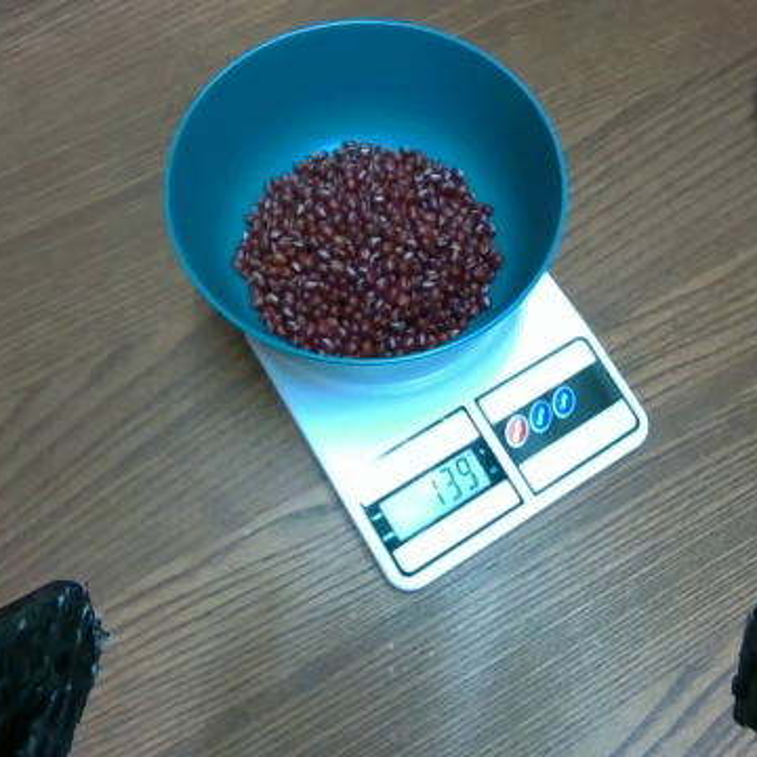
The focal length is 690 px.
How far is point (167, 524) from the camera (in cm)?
33.4
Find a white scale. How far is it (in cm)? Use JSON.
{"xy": [457, 438], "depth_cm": 33.4}
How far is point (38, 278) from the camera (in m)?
0.375
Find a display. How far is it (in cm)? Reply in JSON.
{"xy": [457, 480], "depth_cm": 33.0}
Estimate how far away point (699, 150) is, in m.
0.422
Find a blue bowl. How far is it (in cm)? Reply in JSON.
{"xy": [387, 83], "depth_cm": 33.5}
